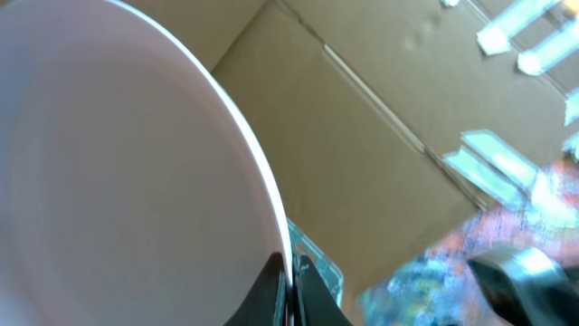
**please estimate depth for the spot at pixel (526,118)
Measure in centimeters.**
69.9

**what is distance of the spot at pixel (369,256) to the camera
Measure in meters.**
0.836

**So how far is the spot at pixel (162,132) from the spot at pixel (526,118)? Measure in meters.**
0.861

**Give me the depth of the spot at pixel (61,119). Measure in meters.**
0.116

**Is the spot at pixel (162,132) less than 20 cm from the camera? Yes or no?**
Yes

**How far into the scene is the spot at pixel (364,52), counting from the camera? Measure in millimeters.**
760

